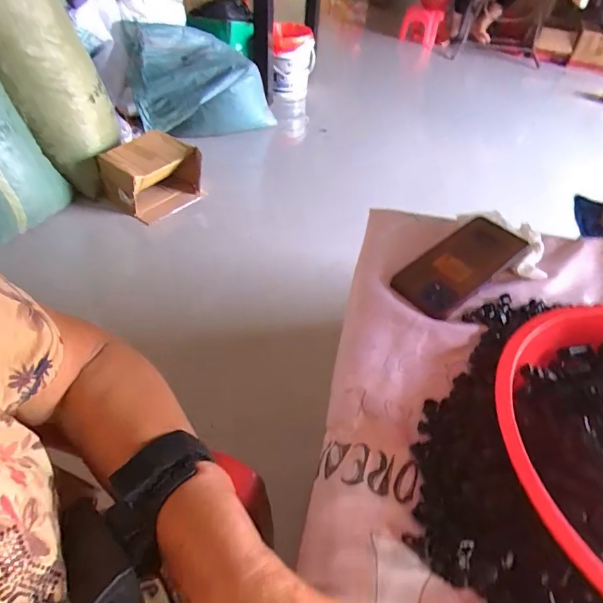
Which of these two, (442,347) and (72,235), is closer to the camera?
(442,347)

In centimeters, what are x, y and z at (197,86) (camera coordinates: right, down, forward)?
(-28.7, -59.3, 112.2)

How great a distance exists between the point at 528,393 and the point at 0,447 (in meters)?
0.338

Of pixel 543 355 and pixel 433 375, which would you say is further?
pixel 433 375

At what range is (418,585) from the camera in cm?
26.9

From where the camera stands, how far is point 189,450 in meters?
0.240

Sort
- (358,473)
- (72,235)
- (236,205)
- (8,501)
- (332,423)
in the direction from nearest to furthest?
(8,501) → (358,473) → (332,423) → (72,235) → (236,205)

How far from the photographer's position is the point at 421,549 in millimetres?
282

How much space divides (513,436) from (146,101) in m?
1.306

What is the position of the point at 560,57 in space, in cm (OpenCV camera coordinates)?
(121.9, -115.0, 191.6)

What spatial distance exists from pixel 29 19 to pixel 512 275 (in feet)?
3.996

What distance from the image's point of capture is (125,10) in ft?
3.850

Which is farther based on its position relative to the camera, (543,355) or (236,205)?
(236,205)

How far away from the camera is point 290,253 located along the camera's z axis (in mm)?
1904

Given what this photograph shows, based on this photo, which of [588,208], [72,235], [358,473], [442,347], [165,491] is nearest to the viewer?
[165,491]

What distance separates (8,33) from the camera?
3.265 feet

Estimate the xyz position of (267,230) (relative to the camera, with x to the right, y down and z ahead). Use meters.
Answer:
(-0.150, -0.313, 1.802)

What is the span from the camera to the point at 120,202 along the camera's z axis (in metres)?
1.198

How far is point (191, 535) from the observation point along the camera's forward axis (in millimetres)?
205

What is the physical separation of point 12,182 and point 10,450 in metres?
1.044

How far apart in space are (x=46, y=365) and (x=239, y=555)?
150mm

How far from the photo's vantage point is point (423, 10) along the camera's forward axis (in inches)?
64.37

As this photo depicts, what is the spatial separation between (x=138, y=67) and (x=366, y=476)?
1.291m
